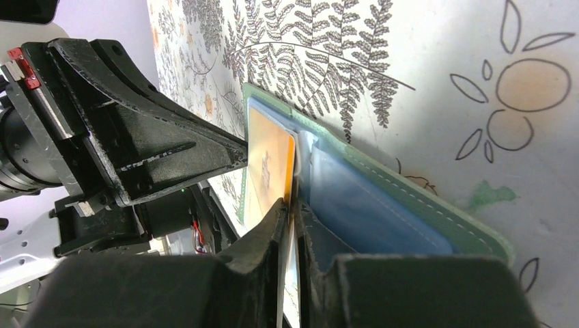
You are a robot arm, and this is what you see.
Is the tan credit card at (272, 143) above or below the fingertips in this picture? The tan credit card at (272, 143) appears above the fingertips in the picture.
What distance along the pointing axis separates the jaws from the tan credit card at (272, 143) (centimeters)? Roughly 2.7 centimeters ahead of the tips.
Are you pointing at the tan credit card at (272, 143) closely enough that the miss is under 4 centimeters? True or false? true
